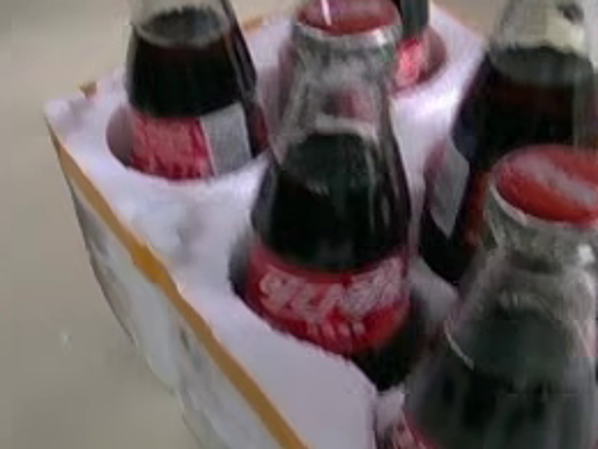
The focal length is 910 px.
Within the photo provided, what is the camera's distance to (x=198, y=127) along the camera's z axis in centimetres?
31.5

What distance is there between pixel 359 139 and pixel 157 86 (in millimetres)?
89

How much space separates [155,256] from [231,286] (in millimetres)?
26

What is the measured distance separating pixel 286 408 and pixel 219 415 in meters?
0.06

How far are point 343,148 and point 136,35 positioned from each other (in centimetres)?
9.8

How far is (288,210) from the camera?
0.851ft

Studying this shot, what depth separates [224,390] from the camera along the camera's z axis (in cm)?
28.2

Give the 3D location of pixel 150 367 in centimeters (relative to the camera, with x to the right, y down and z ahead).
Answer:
(-6.0, 5.8, 35.9)

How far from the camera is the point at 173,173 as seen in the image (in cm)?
32.3

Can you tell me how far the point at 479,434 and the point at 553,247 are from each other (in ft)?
0.16

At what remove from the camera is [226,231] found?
300 millimetres

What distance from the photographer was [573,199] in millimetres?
192

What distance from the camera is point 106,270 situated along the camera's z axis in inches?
13.67

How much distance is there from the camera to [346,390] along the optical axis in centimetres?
25.5

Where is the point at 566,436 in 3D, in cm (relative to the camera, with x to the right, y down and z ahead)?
(6.0, 4.9, 21.4)

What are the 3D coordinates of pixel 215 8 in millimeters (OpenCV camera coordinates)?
(-28, -70, 305)

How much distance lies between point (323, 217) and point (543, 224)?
8.1cm

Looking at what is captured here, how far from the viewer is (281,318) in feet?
0.90
